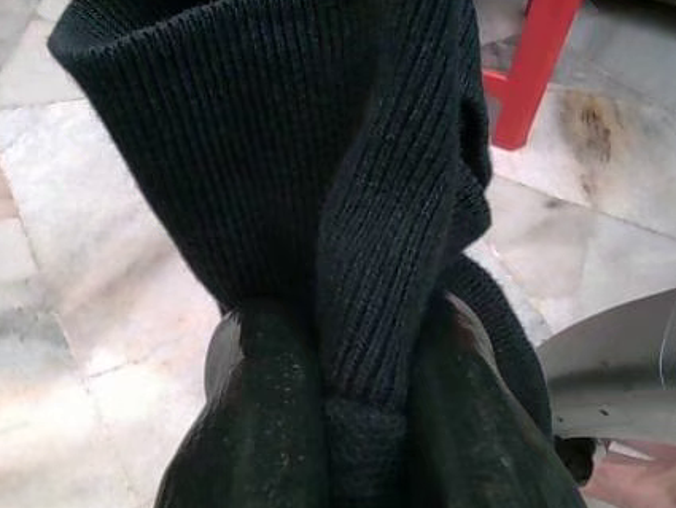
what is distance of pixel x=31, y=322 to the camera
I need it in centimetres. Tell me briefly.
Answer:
Along the camera's viewing axis, pixel x=31, y=322 is 88.4 centimetres out.
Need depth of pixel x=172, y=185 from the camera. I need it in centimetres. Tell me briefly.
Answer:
From where the picture was taken, pixel x=172, y=185 is about 8.5 centimetres away.
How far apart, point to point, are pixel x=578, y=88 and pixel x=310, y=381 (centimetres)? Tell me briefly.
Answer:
The distance separating pixel x=578, y=88 and pixel x=310, y=381 is roughly 130.2 centimetres.
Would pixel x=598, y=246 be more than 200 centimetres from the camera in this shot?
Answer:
no
